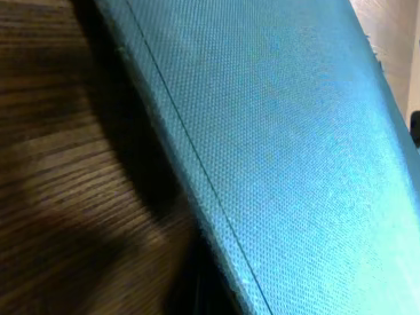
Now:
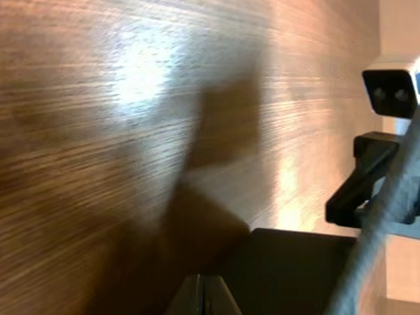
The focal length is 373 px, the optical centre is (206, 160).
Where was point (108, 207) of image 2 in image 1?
hidden
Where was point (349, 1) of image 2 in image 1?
out of view
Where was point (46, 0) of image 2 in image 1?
out of view
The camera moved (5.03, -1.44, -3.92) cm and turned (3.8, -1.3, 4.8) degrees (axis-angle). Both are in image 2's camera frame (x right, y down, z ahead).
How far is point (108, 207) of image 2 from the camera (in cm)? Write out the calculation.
Match in image 1: hidden, so can't triangulate
Depth ≈ 17.9 cm
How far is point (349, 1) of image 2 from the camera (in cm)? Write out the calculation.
Match in image 1: out of view, so can't triangulate
Depth ≈ 59.1 cm
